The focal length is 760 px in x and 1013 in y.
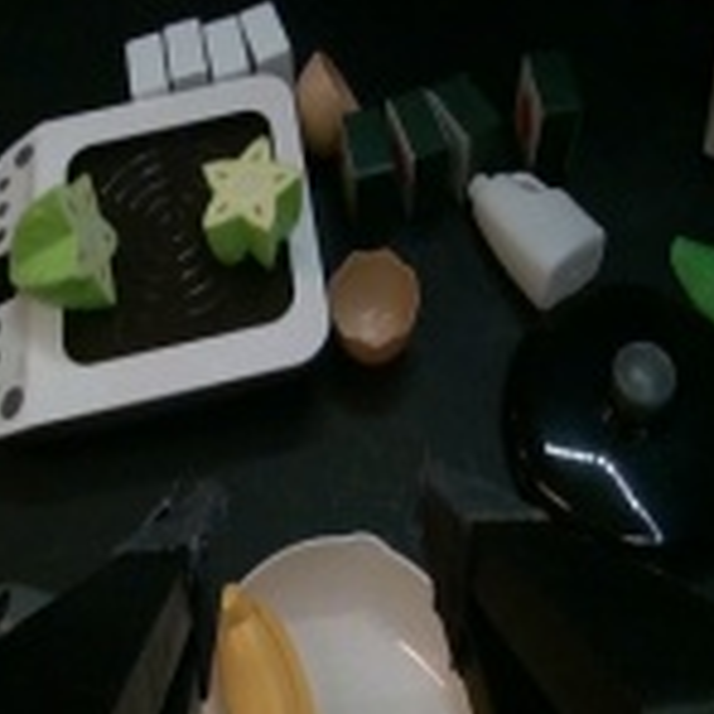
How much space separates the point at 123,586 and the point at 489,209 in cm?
31.6

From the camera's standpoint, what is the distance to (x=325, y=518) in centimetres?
32.6

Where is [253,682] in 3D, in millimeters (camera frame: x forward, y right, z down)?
(264, -37, 87)

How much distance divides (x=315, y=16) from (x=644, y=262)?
24.1cm

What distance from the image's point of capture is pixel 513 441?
1.108 feet

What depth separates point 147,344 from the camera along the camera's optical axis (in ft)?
1.134

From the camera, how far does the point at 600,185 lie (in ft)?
1.380

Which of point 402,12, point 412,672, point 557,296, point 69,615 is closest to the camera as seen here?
point 69,615

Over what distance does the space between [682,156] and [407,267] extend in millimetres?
174

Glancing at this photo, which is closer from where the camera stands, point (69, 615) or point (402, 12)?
point (69, 615)

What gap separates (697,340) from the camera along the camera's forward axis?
13.95 inches

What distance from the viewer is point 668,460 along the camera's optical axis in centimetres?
32.4

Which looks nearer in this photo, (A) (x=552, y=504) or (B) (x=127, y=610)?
(B) (x=127, y=610)

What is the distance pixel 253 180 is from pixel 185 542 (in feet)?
0.865

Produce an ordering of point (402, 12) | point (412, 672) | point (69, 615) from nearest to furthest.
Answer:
point (69, 615)
point (412, 672)
point (402, 12)

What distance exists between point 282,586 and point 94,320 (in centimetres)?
13.5

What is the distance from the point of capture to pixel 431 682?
0.289 meters

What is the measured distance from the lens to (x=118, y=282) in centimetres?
36.1

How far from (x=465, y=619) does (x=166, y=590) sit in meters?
0.052

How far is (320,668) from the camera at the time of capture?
0.292 metres

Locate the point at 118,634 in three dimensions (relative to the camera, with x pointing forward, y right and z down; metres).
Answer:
(0.087, -0.029, 0.025)

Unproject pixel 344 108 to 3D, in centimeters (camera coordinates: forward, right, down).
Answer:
(41.6, -0.7, -10.0)
